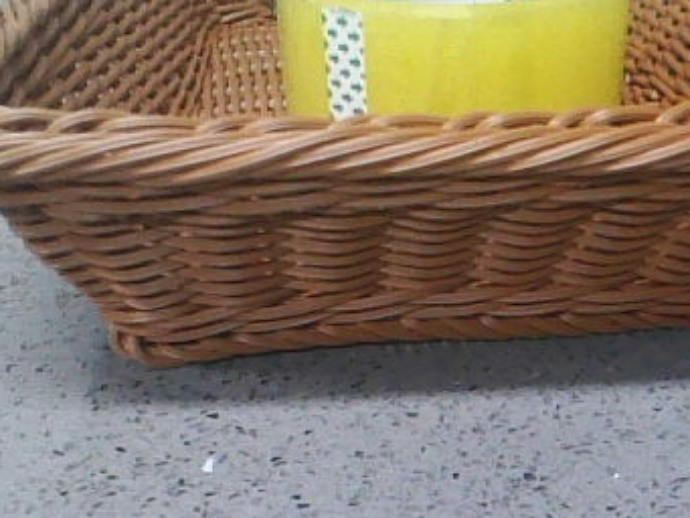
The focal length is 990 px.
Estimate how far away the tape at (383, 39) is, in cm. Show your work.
Actual span ≈ 10.4 cm
Edges: (282, 40), (626, 40)
Span in the image = 626 - 282 = 344 px
Distance = focal length · actual span / span in the image = 990 · 10.4 / 344 = 29.9 cm
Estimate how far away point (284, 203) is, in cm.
19.8
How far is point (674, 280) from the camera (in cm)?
23.7
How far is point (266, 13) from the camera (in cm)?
46.6
